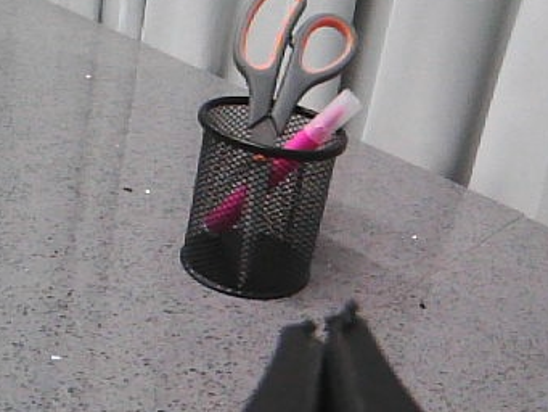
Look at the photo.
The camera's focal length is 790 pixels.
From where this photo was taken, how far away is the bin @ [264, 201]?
~44.1 cm
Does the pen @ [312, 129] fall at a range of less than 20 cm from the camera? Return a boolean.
false
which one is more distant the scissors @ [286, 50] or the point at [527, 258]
the point at [527, 258]
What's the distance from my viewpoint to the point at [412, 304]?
~49.3 cm
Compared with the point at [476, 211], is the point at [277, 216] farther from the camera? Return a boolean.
false
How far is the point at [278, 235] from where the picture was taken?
~45.5 cm
